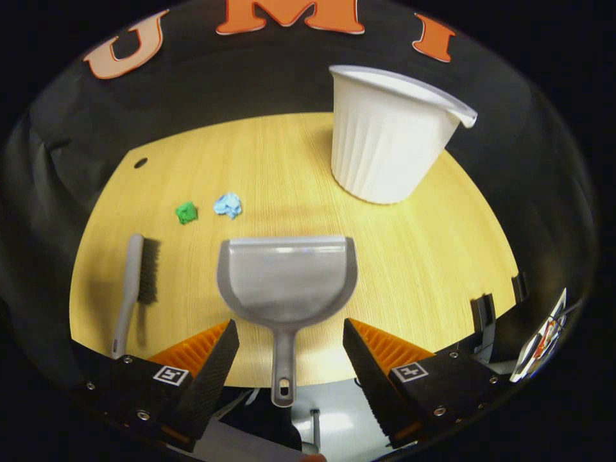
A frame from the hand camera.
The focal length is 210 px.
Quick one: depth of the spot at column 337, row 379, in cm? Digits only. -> 19.6
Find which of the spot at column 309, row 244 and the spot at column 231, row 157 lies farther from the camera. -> spot at column 231, row 157
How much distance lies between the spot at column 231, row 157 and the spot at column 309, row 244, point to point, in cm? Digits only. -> 29.9
